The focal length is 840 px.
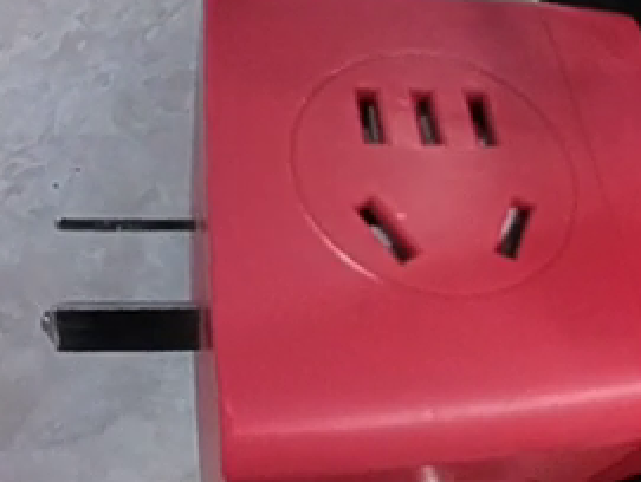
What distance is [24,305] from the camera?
33.8 centimetres

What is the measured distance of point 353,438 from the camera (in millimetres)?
71

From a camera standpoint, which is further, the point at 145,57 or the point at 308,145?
the point at 145,57

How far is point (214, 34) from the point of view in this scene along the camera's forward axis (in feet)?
0.297

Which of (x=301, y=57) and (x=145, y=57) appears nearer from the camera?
(x=301, y=57)

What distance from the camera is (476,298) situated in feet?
0.254

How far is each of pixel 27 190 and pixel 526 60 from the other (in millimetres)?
318

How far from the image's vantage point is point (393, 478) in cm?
7.6

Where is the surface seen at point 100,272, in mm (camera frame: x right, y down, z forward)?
(-95, 14, 353)

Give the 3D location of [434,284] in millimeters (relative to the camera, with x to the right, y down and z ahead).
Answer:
(11, 4, 78)

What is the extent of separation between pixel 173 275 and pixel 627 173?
0.941 ft

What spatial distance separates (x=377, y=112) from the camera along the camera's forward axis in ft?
0.292

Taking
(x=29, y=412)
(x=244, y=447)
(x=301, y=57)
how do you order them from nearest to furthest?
1. (x=244, y=447)
2. (x=301, y=57)
3. (x=29, y=412)

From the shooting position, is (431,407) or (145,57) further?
(145,57)

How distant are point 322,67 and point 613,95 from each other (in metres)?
0.034

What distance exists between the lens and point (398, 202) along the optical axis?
82 mm

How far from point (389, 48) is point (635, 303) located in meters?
0.039

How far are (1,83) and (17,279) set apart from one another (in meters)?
0.116

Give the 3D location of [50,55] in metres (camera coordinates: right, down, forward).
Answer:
(-0.142, -0.094, 0.415)

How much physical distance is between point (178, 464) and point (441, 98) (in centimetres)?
25.3

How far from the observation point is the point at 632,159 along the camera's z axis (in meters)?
0.089

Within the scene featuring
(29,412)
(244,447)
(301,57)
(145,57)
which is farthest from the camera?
(145,57)

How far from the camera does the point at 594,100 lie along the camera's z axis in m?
0.092
